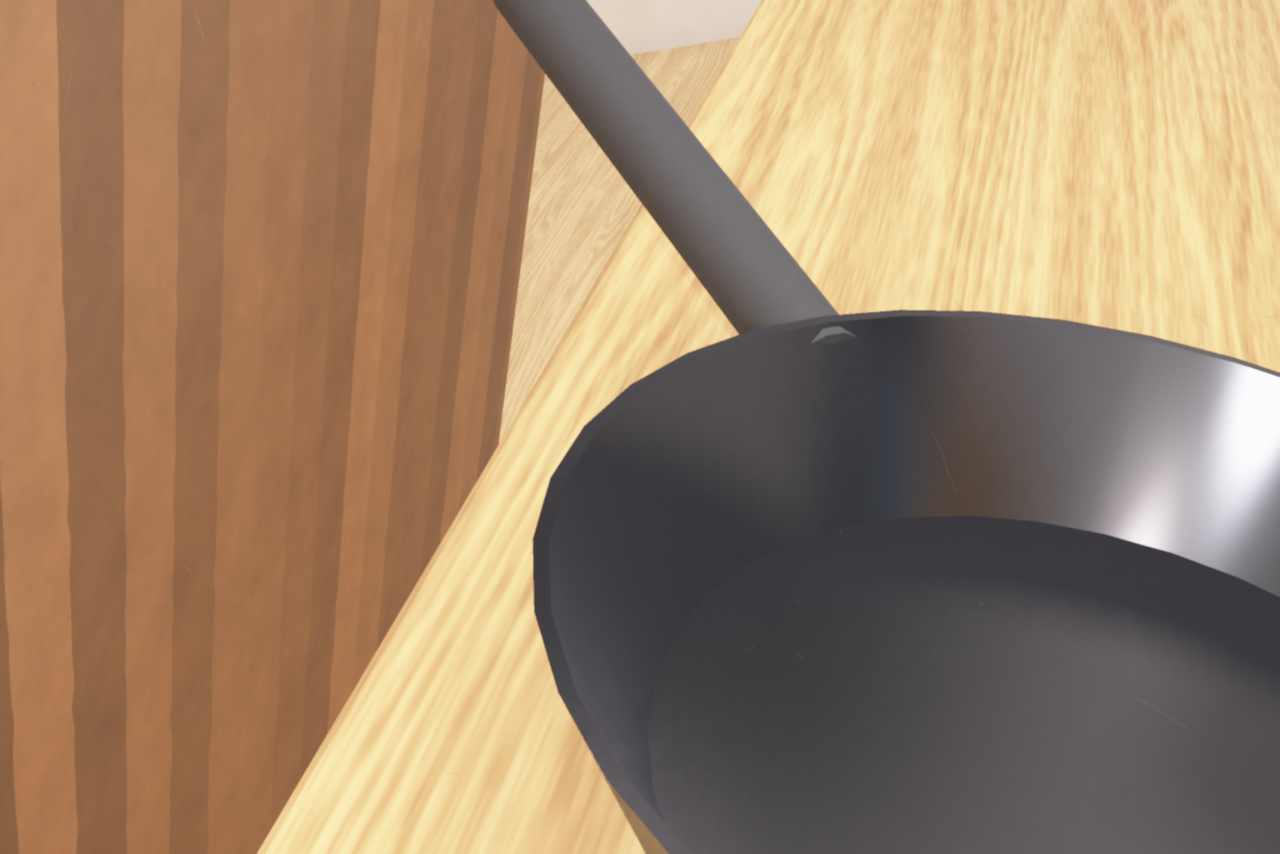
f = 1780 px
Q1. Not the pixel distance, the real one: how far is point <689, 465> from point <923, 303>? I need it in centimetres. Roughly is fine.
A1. Straight line: 17 cm.

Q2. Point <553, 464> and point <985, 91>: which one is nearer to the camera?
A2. Going with point <553, 464>.

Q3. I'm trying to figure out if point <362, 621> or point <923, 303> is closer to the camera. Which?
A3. Point <923, 303>, by the look of it.

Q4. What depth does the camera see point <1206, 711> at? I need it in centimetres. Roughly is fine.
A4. Around 37 cm.

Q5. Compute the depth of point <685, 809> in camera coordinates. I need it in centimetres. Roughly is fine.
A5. That's 32 cm.

